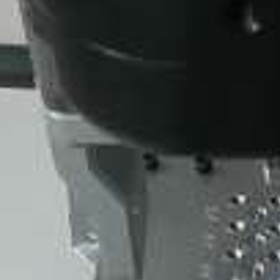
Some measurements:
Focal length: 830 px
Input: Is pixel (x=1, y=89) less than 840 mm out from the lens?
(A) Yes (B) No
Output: A
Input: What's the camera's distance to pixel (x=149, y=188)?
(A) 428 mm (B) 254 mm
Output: A
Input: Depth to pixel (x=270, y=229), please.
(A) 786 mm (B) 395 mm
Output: B
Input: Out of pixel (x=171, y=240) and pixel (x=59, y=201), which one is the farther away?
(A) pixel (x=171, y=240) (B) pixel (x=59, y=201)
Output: B
